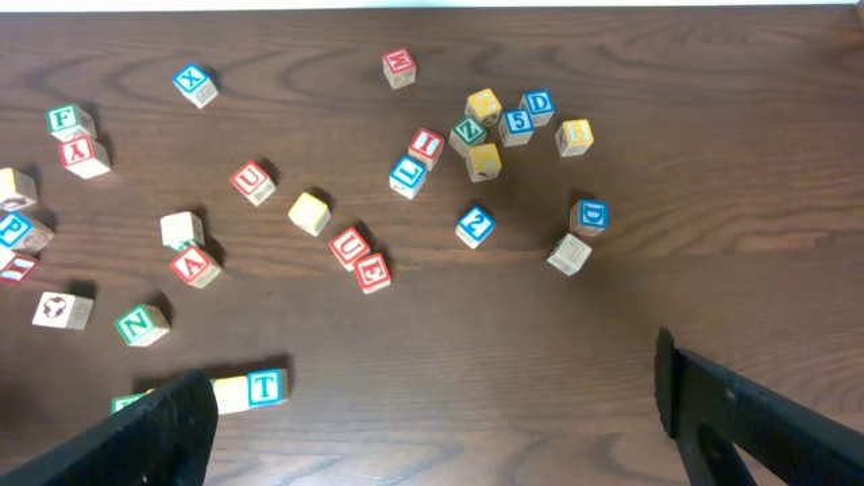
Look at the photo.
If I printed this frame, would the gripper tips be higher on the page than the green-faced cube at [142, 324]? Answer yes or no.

no

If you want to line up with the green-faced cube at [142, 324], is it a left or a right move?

left

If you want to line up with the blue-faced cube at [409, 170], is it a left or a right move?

left

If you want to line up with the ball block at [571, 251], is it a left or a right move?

right

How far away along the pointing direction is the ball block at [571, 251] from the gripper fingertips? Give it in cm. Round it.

34

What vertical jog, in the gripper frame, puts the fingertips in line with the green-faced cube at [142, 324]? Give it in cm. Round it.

17 down

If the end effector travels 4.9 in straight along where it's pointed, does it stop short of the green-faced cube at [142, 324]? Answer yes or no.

yes

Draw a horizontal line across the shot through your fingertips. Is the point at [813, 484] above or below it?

below

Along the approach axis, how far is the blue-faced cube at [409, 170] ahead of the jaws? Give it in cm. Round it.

39

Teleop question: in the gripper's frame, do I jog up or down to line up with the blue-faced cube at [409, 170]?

down

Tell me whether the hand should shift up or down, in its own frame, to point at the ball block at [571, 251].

down

